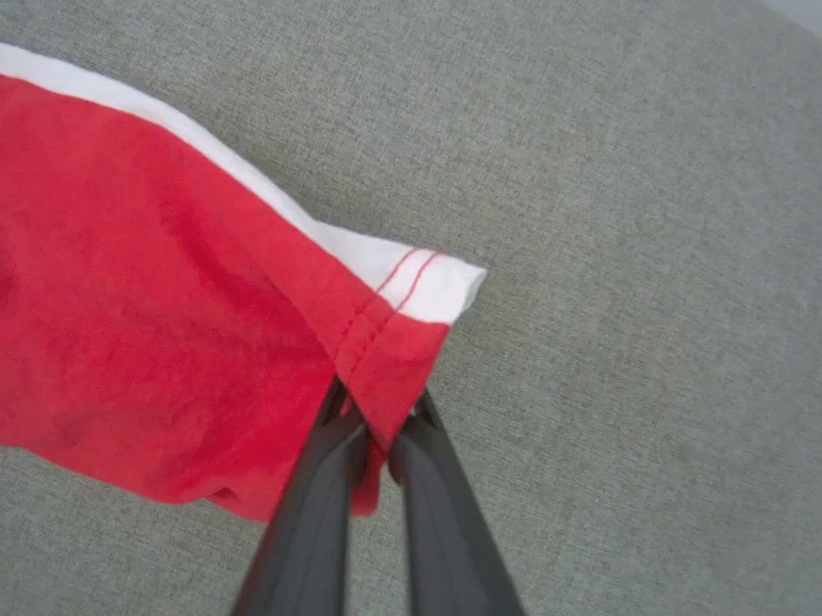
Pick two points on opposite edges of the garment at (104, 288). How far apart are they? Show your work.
True span ≈ 14.2 cm
Opposite edges: (43, 458), (170, 108)
Apparent span = √((170 - 43)² + (458 - 108)²) = 372 px
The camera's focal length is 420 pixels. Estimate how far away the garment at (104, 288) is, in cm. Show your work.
Depth = focal length × true span / apparent span = 420 × 14.2 / 372 = 16.0 cm
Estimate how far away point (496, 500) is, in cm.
16.6
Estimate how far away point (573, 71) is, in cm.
19.2
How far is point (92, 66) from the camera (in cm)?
16.5
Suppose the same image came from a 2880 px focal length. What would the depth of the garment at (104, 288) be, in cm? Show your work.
Depth = focal length × true span / apparent span = 2880 × 14.2 / 372 = 109.9 cm
